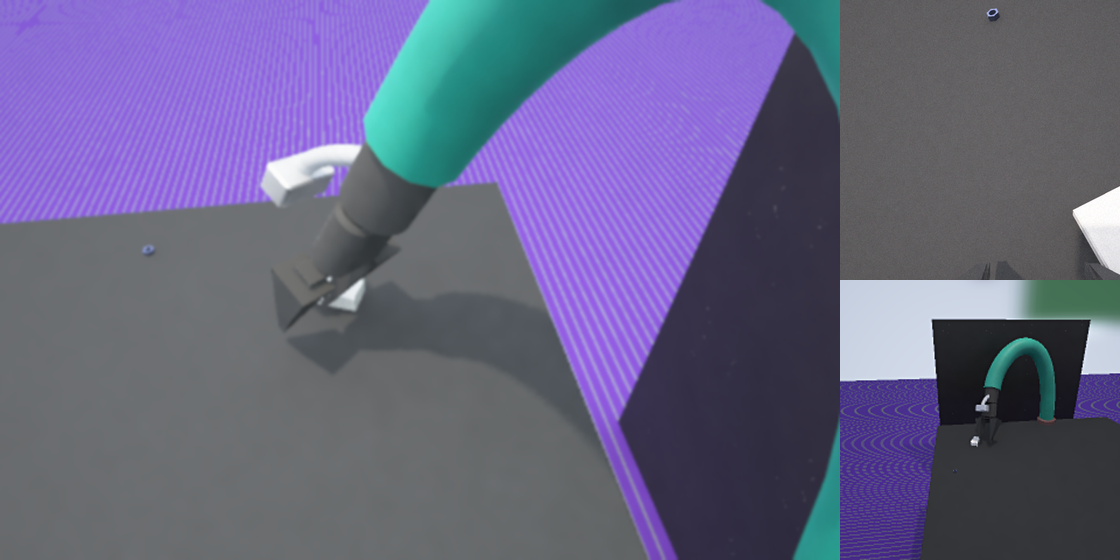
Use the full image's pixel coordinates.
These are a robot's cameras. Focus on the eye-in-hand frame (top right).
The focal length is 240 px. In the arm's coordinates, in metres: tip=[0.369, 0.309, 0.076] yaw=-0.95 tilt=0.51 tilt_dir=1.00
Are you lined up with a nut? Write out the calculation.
Nut: at (992, 14)
Going straight down, the gripper lands at: (1040, 268)
Error right in the image ~ -0.032 m
Error up in the image ~ 0.206 m
Image right, in the arm's axes = (cos(yaw), sin(yaw)) = (cos(-0.95), sin(-0.95)) = (0.582, -0.813)
Image up, in the arm's axes = (-sin(yaw), cos(yaw)) = (0.813, 0.582)
Move = error right * image right + error up * image up = -0.032 * (0.582, -0.813) + 0.206 * (0.813, 0.582) = (0.149, 0.146) m
Goal = tip + move = (0.369, 0.309) + (0.149, 0.146) = (0.518, 0.455) m
Length of the move = sqrt(0.149**2 + 0.146**2) = 0.209 m
Lined up (within 0.02 m)? 0.209 >= 0.02, so no
